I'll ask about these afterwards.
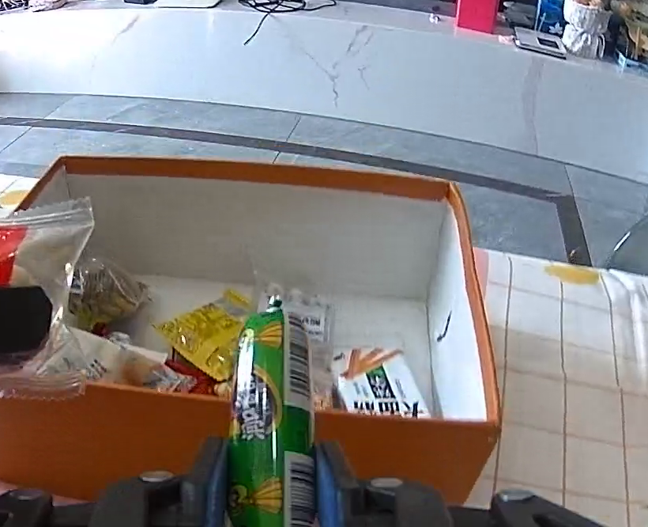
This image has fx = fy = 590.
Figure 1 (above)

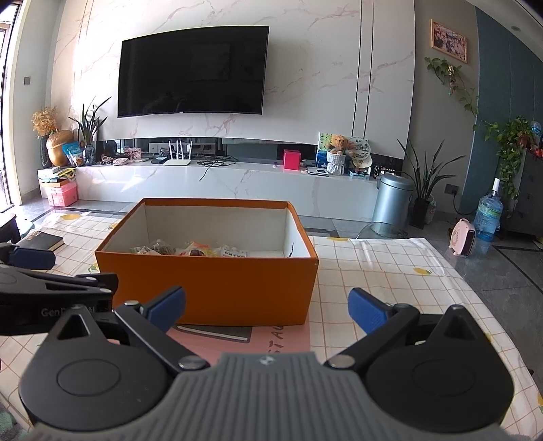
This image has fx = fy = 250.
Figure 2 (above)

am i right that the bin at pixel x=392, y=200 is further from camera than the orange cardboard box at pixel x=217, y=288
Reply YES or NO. YES
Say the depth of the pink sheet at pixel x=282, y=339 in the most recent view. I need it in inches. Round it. 13 inches
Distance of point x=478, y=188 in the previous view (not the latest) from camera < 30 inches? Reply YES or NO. NO
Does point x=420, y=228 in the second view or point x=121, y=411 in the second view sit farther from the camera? point x=420, y=228 in the second view
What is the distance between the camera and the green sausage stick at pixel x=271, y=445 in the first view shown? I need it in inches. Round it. 5 inches
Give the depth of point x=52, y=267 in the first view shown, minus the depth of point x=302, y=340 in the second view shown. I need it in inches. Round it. -7 inches
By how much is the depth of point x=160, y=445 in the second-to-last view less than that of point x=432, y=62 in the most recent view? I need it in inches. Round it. 47 inches
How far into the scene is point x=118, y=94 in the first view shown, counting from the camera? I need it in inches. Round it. 71 inches
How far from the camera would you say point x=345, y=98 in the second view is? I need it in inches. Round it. 66 inches
